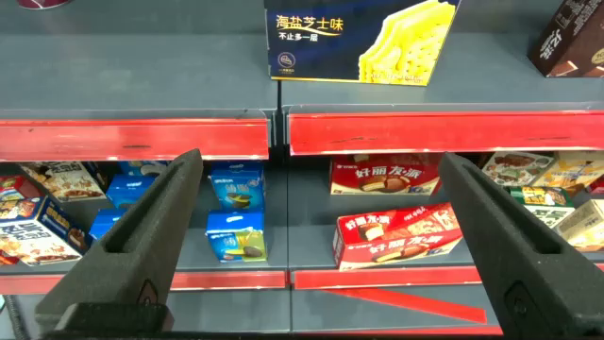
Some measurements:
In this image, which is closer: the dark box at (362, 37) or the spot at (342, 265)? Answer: I'd say the dark box at (362, 37).
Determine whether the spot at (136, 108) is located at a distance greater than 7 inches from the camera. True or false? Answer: true
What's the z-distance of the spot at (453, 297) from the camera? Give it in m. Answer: 0.897 meters, roughly.
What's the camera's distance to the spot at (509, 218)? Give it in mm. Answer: Around 90 millimeters.
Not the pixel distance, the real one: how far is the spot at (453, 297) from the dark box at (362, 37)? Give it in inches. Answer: The distance is about 34.9 inches.
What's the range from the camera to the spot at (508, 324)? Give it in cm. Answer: Around 8.4 centimeters.
